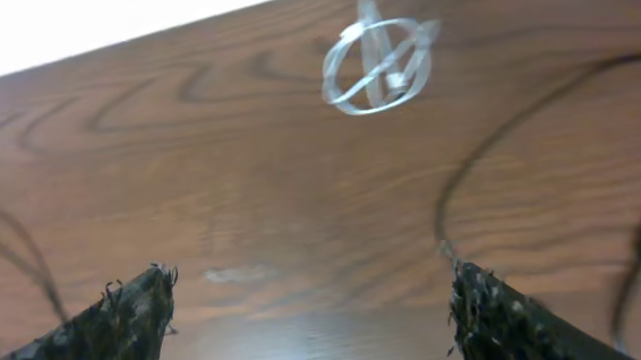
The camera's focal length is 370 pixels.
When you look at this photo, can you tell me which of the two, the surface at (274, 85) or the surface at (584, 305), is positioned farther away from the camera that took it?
the surface at (274, 85)
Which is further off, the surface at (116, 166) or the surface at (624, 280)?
the surface at (116, 166)
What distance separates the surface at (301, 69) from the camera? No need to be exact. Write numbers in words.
forty-one centimetres
